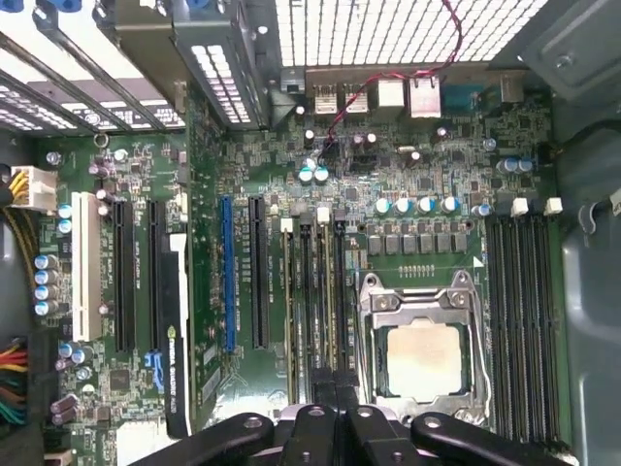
Comparing the processor socket located at (422,350) with the surface at (441,439), the nearer to the camera is the surface at (441,439).
